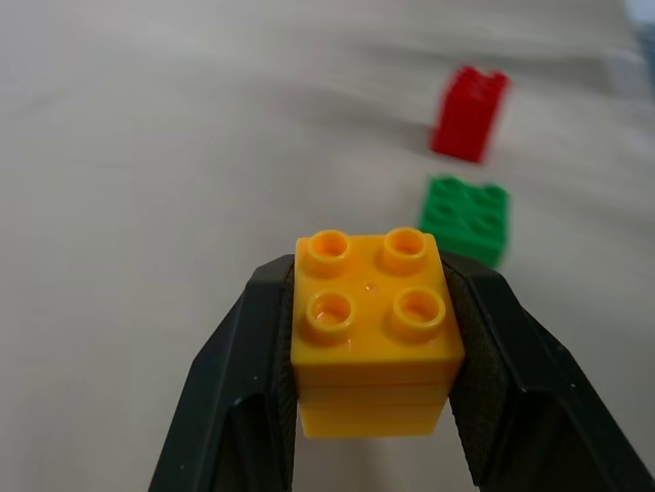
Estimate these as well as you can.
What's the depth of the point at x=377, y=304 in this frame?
About 0.078 meters.
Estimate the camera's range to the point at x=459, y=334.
About 0.073 meters.
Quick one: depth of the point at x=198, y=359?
About 0.064 meters.
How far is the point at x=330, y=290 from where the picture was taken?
About 0.077 meters.
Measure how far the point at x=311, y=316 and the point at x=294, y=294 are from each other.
About 0.010 meters.
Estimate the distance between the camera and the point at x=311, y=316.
About 0.073 meters.
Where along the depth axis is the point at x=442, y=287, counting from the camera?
About 0.082 meters.
